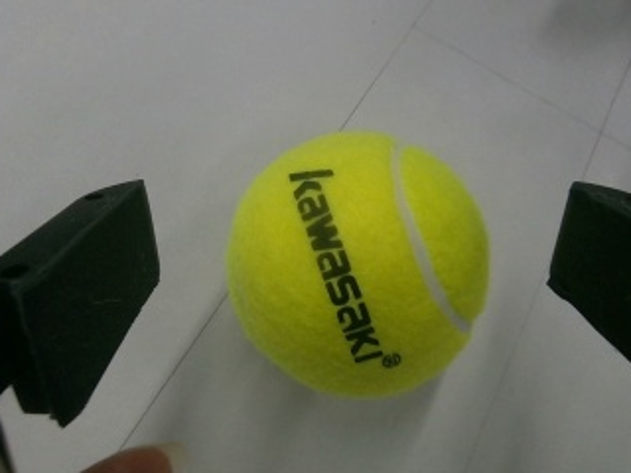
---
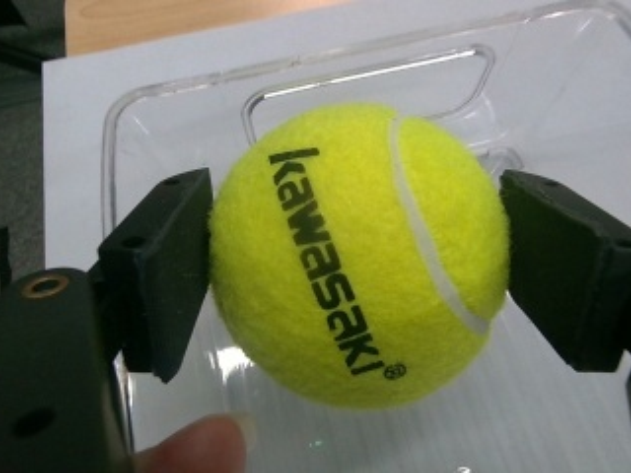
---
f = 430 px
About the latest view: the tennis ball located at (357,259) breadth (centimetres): 6.6
